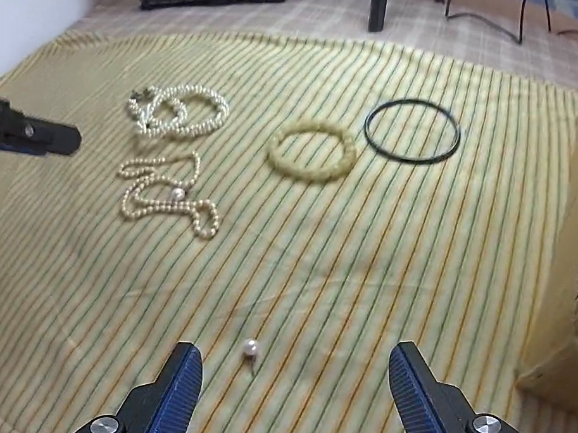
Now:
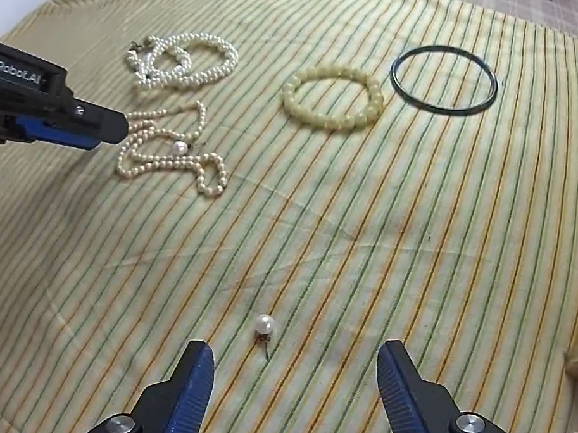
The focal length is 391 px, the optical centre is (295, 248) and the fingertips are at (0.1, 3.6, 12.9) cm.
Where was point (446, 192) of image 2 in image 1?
[409, 233]
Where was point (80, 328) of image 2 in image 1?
[89, 351]
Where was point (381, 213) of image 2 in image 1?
[351, 252]
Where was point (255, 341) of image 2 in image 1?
[243, 361]
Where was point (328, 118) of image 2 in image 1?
[307, 169]
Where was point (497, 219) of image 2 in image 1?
[453, 255]
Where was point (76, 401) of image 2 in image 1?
[84, 414]
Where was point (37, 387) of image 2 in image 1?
[48, 401]
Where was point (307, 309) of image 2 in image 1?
[287, 335]
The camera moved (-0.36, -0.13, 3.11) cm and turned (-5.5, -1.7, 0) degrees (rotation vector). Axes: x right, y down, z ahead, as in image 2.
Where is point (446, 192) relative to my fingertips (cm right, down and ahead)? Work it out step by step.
Match in image 1: (409, 233)
Lens distortion: too large to triangulate
Depth: about 17.9 cm
Right of the camera: about 7.3 cm
Down from the camera: about -2.8 cm
Offset = (right, down, depth) - fingertips = (7.3, -2.8, 17.9) - (0.1, 3.6, 12.9) = (7.2, -6.4, 5.0) cm
Between the fingers? no
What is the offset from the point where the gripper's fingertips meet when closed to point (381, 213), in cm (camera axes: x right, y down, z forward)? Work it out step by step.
Match in image 1: (351, 252)
Lens distortion: too large to triangulate
Depth: about 17.8 cm
Right of the camera = (x - centre x) * depth / focal length = (381 - 295) * 17.8 / 391 = 3.9 cm
Down from the camera = (y - centre y) * depth / focal length = (213 - 248) * 17.8 / 391 = -1.6 cm
Offset = (right, down, depth) - fingertips = (3.9, -1.6, 17.8) - (0.1, 3.6, 12.9) = (3.8, -5.2, 4.9) cm
Between the fingers? no
